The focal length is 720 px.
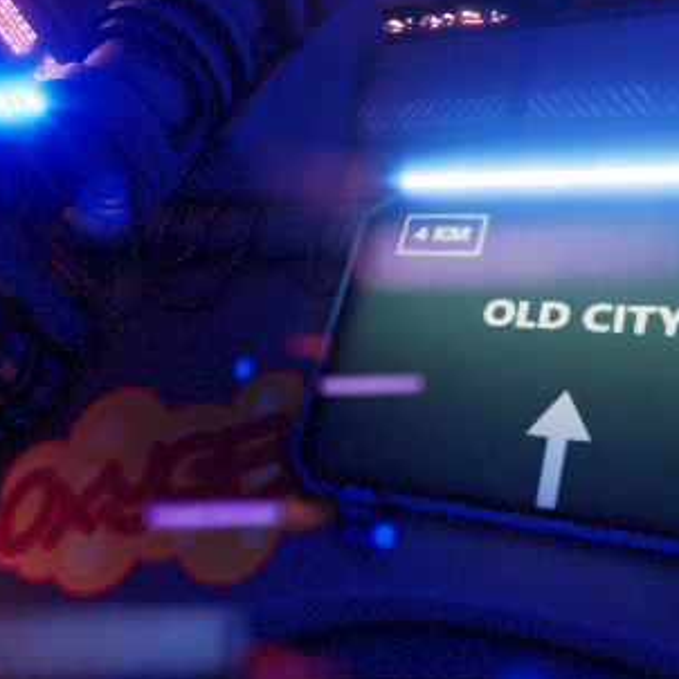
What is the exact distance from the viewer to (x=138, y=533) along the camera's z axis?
38.9ft

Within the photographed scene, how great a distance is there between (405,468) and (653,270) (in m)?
4.61

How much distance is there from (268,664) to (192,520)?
10.7ft

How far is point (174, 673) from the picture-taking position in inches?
451

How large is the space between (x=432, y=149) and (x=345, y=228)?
4.92 meters

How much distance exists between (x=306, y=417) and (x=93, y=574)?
4.64m

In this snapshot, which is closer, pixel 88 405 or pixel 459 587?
pixel 459 587

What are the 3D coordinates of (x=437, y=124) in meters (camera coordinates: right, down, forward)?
(2.19, -4.76, 17.51)

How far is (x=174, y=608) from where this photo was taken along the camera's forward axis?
35.7ft

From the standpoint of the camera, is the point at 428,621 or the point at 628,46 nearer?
the point at 428,621

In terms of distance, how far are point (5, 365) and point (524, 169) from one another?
952 cm

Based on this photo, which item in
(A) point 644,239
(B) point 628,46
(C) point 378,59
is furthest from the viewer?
(C) point 378,59

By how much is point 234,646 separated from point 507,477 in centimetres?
559

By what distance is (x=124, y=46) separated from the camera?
12601mm

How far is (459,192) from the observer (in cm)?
1272

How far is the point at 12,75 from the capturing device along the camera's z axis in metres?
18.8

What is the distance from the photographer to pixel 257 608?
10.5 meters

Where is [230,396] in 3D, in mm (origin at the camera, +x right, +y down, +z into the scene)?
(-1983, 1095, 12837)

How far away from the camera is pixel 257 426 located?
1232 cm

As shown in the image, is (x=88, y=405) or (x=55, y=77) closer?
(x=55, y=77)

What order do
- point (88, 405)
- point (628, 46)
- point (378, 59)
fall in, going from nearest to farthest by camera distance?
point (88, 405) → point (628, 46) → point (378, 59)

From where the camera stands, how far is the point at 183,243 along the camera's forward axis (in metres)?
15.0

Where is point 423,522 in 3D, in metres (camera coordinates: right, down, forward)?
(1.24, 2.77, 10.51)
